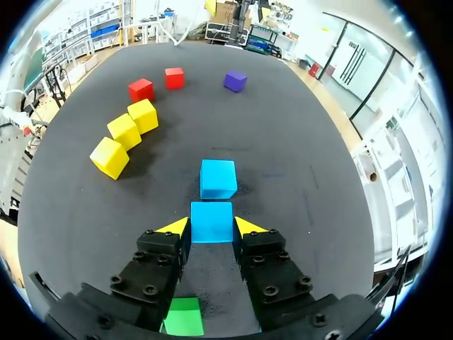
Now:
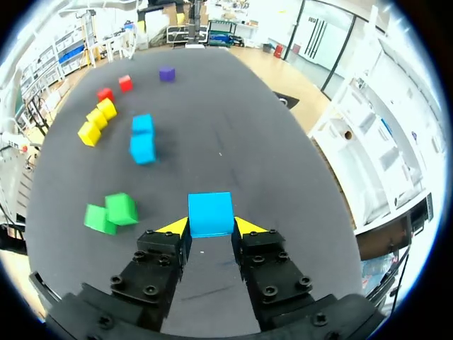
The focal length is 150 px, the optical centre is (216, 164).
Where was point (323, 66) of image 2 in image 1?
[355, 94]
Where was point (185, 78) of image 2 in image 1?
[256, 93]
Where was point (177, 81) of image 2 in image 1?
[247, 94]
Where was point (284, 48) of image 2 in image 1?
[320, 68]
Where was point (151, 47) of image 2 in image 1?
[187, 39]
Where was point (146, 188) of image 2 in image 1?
[217, 282]
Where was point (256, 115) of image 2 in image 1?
[336, 173]
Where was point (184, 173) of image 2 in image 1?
hidden
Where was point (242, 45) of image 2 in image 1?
[279, 56]
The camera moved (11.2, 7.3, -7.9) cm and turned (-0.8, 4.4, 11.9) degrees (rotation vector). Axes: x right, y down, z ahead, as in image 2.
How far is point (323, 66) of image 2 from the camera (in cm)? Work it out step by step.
In image 1: (355, 94)
Lens distortion: too large to triangulate
Estimated depth ≈ 221.5 cm
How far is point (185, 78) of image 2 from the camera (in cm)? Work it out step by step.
In image 1: (256, 93)
Lens distortion: too large to triangulate
Estimated depth ≈ 34.9 cm
